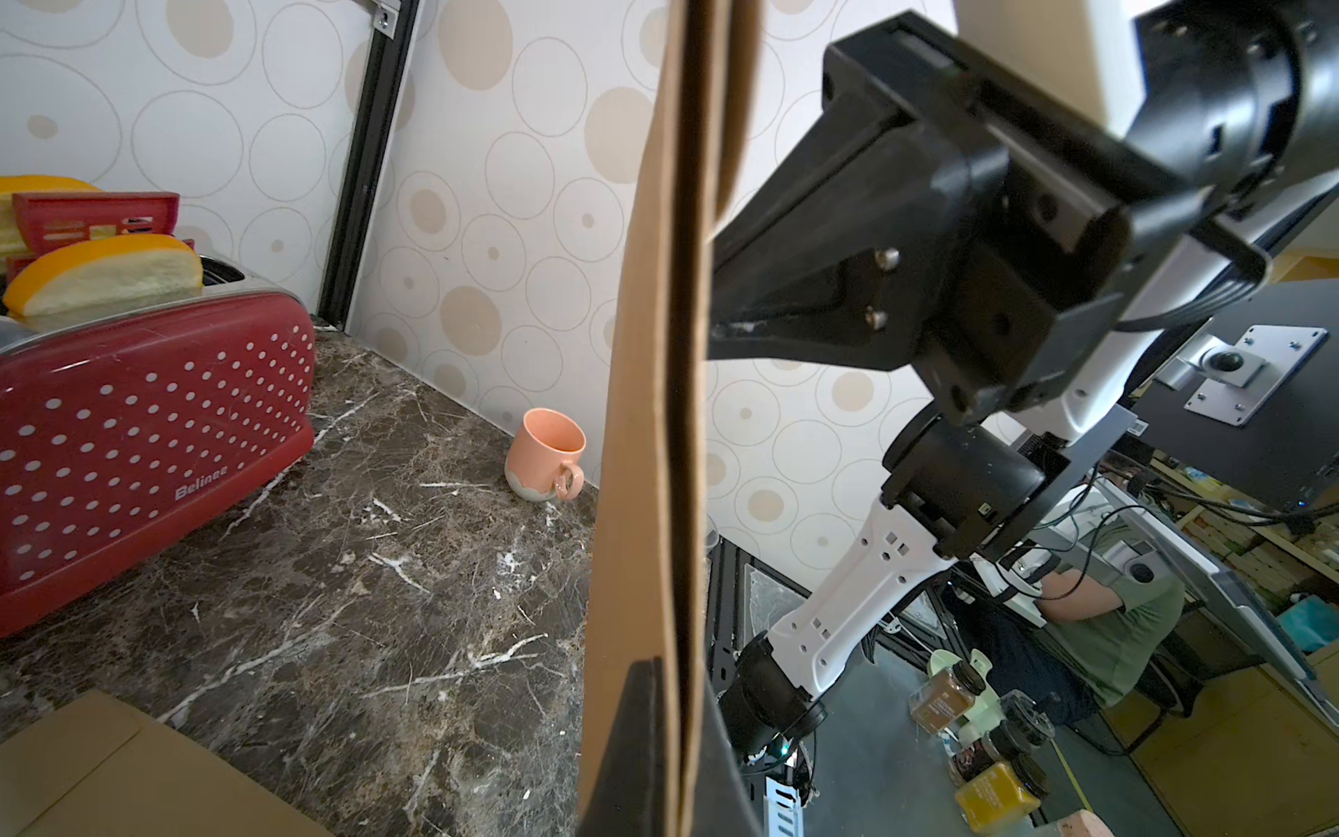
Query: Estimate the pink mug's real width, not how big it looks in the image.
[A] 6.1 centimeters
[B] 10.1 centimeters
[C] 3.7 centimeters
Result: [B]
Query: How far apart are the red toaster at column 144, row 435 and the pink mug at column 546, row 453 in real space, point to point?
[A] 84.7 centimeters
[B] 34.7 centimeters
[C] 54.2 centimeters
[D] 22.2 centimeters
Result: [B]
